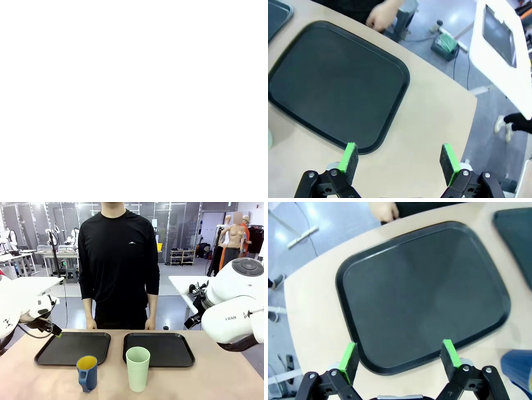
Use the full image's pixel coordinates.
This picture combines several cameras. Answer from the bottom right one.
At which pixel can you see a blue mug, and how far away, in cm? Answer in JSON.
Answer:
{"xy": [517, 365], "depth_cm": 18.8}

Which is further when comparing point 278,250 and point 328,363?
point 278,250

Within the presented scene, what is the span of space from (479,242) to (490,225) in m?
0.089

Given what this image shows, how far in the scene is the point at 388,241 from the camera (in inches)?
12.36

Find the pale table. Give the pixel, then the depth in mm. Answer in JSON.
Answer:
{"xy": [313, 321], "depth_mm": 316}

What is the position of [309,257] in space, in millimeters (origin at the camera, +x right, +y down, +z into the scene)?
(-988, -504, 1376)

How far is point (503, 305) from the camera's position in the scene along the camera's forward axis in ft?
0.894

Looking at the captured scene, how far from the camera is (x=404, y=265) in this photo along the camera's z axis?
1.016 ft

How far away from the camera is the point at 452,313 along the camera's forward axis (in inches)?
11.13

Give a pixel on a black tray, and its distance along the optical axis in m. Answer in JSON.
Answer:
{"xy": [420, 292], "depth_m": 0.296}

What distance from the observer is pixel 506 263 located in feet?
0.948

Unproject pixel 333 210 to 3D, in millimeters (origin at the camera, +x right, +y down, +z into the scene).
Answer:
(-802, -1127, 1446)

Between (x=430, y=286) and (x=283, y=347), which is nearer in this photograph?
(x=430, y=286)

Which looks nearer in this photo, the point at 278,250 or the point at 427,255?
the point at 427,255

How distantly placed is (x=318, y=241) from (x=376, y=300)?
5.092 ft

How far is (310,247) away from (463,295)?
1.711 metres

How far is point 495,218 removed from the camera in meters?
0.302

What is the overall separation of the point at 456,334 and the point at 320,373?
31.7 cm

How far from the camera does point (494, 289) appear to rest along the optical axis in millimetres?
281

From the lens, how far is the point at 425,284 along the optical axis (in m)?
0.298
